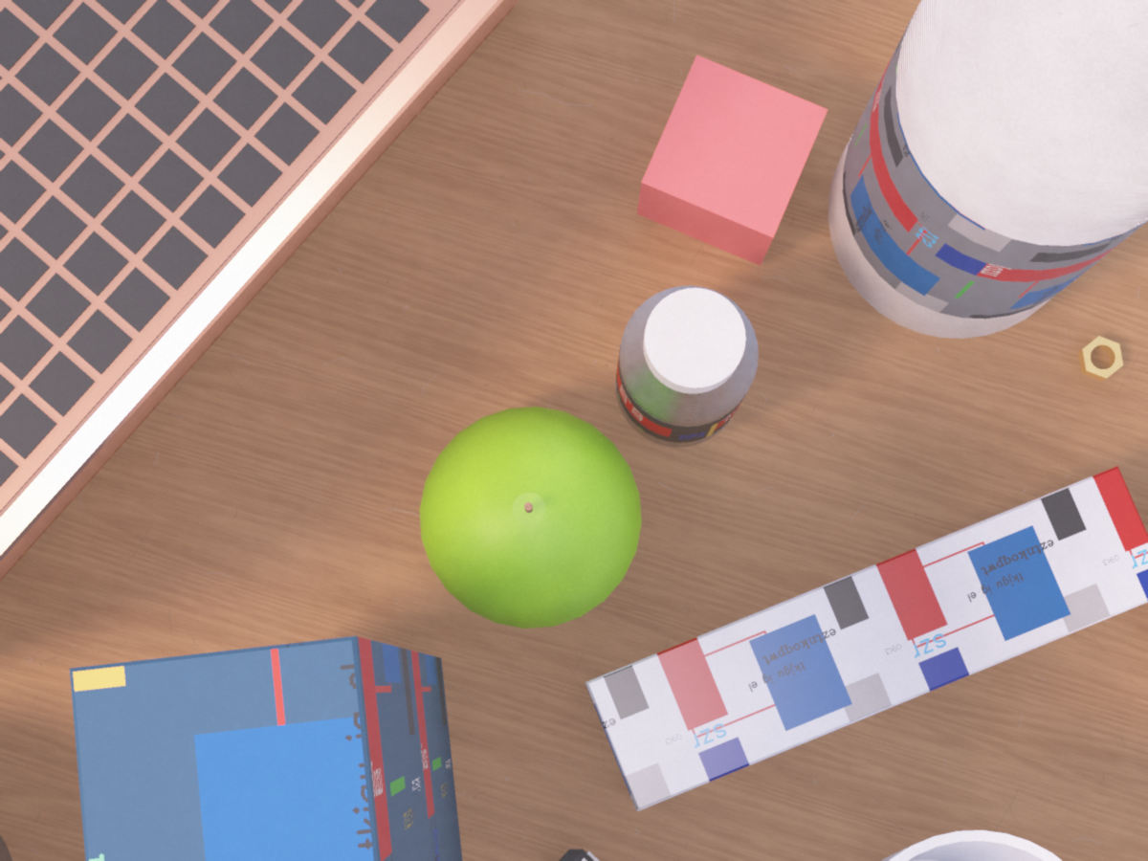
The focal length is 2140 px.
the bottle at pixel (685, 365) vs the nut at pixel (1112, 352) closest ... the bottle
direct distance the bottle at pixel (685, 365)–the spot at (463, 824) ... 0.19 meters
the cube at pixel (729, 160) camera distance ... 0.70 meters
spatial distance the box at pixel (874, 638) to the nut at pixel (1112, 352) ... 0.14 meters
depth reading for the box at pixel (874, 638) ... 0.69 meters
